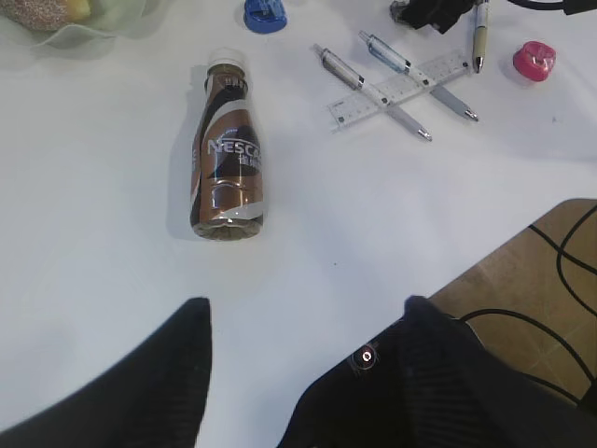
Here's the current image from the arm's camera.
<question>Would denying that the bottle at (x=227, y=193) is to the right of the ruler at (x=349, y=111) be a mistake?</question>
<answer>No.</answer>
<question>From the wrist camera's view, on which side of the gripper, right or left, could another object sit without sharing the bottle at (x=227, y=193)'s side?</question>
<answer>Right.</answer>
